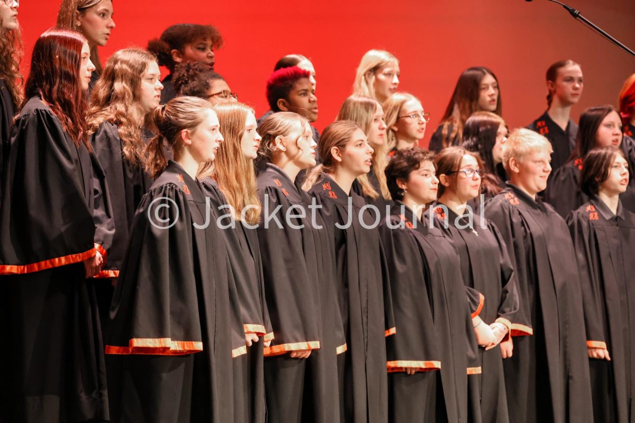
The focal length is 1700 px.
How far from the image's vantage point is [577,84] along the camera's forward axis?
12.4 m

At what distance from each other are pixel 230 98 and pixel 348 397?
173 cm

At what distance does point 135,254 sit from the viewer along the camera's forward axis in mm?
6516

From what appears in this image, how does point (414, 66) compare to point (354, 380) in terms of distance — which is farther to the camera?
point (414, 66)

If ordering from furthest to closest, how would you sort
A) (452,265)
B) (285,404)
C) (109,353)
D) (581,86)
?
(581,86)
(452,265)
(285,404)
(109,353)

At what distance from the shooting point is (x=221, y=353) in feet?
22.0

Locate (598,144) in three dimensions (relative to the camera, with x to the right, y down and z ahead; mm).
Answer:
(1908, -455, 11547)

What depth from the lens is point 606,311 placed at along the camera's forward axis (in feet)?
34.3

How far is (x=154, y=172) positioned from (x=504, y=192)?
3.78m

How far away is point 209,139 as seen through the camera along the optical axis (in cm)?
704

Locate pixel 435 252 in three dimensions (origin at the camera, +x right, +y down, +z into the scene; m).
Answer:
(0.63, 0.22, 9.11)

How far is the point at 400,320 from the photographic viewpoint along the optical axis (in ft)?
28.9

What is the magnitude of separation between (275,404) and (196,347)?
1242mm

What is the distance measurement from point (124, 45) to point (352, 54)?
2220mm

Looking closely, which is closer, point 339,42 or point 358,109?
point 358,109

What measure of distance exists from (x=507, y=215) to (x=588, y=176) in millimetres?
905

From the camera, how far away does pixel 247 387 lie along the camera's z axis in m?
7.30

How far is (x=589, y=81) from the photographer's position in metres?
14.3

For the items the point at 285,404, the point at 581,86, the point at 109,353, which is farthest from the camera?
the point at 581,86

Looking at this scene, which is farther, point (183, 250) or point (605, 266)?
point (605, 266)

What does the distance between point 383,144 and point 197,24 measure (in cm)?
160

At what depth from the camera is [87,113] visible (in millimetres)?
7312

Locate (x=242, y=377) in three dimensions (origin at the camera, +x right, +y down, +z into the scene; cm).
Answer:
(-31, 69, 709)
